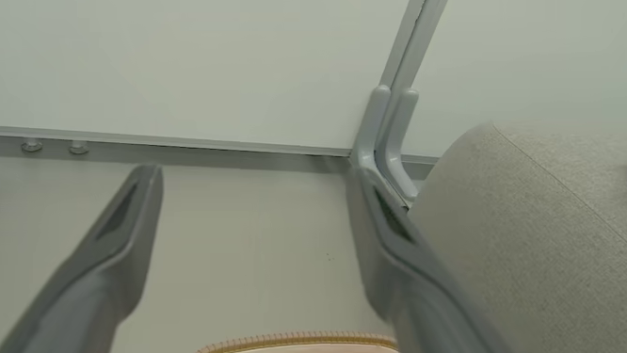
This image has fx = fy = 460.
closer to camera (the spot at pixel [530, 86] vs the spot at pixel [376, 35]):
The spot at pixel [376, 35].
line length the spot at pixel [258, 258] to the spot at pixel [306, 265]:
84 millimetres.
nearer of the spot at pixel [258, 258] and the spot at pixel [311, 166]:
The spot at pixel [258, 258].
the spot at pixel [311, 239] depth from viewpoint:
865 millimetres.
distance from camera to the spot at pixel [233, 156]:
1024 millimetres.
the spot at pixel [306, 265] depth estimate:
808 millimetres.
